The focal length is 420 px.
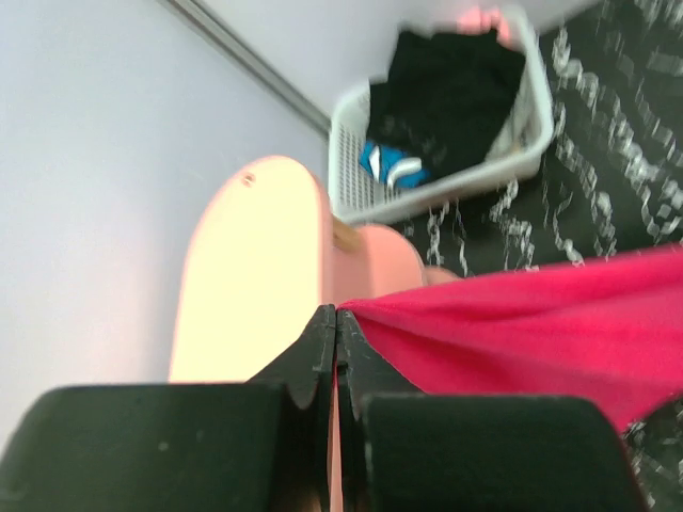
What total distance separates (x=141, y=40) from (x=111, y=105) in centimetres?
11.9

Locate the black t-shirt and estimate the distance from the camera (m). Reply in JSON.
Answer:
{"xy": [442, 91], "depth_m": 0.617}

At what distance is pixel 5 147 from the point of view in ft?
1.13

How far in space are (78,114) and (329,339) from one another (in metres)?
0.43

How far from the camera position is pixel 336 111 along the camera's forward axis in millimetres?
777

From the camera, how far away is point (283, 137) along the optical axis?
691 millimetres

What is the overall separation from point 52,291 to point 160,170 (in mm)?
182

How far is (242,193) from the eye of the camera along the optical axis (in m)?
0.39

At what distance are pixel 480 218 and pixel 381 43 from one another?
328 mm

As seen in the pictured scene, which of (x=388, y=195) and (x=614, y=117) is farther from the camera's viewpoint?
(x=388, y=195)

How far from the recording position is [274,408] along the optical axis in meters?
0.03

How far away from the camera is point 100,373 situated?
352 mm

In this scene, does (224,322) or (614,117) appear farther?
(614,117)

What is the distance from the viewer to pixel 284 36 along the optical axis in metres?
0.65

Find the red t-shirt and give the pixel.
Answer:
(534,320)

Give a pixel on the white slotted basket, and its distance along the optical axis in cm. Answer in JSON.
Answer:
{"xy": [449, 187], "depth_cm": 56.8}

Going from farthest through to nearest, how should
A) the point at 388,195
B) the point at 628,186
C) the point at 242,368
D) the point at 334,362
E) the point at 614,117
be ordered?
1. the point at 388,195
2. the point at 614,117
3. the point at 628,186
4. the point at 242,368
5. the point at 334,362

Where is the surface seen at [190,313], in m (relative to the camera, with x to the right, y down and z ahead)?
(-0.139, 0.048, 0.377)

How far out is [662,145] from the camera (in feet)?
1.70

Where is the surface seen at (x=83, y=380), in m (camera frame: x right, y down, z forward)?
(-0.214, 0.099, 0.340)

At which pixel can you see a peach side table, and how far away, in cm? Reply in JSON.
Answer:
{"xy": [250, 288], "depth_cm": 33.7}
